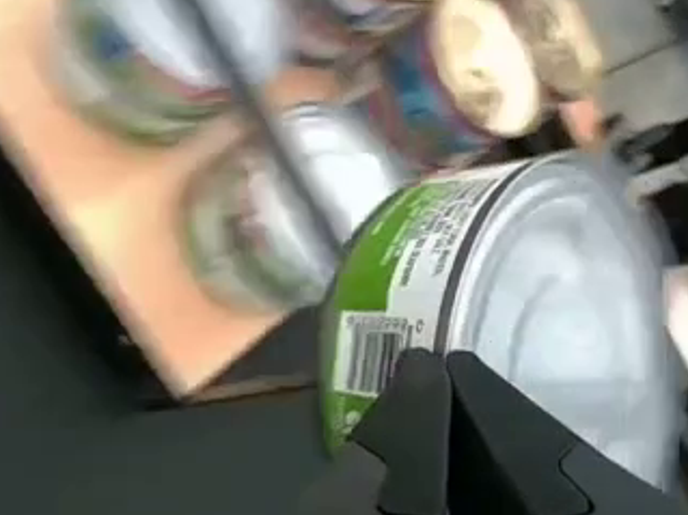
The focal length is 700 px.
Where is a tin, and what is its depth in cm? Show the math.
Pixel: (462, 89)
Edges: (424, 16), (479, 149)
Apparent span = sqrt((479 - 424)^2 + (149 - 16)^2) = 144 px
Real span: about 7.2 cm
Depth = focal length * real span / apparent span = 700 * 7.2 / 144 = 35.0 cm
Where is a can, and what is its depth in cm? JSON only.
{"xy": [434, 296], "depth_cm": 11.1}
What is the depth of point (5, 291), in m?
0.303
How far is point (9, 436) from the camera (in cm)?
29.1
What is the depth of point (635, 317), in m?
0.148
